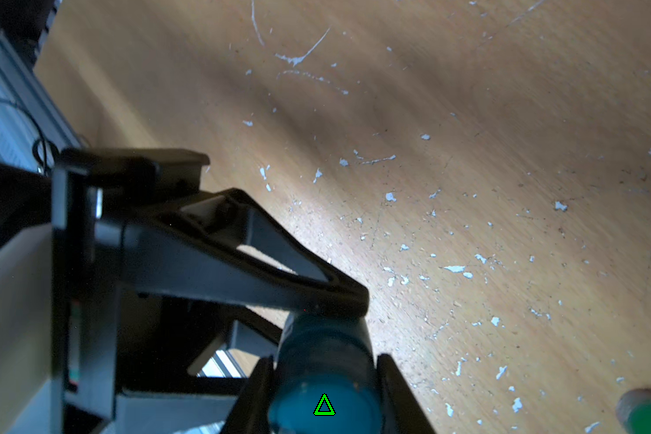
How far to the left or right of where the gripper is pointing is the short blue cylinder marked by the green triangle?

Right by 2 mm

